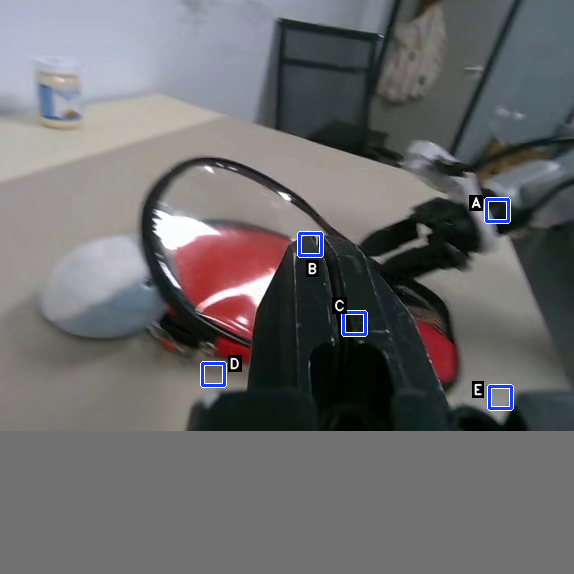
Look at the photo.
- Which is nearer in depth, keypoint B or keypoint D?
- keypoint B
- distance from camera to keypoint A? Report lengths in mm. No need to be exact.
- 300mm from the camera.
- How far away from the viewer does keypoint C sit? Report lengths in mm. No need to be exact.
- 63mm, roughly.
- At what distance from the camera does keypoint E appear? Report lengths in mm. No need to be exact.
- The depth is 266mm.
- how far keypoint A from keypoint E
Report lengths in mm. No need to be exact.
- About 147mm, straight-line.
